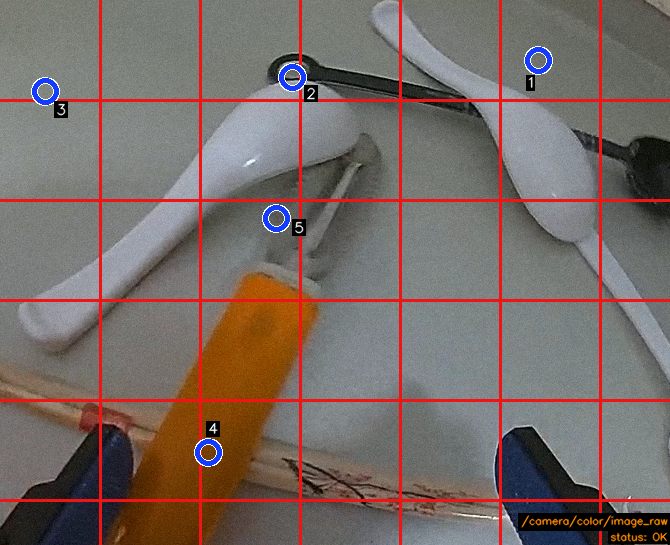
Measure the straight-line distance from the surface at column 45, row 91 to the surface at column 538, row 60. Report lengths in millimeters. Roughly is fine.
That's roughly 236 millimeters.
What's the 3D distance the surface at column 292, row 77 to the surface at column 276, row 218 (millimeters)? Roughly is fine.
Estimated: 67 millimeters.
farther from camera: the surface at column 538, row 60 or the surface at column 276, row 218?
The surface at column 538, row 60, it's more distant.
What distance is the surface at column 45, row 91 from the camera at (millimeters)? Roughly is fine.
187 millimeters, roughly.
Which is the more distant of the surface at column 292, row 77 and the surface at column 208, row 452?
The surface at column 292, row 77, by depth.
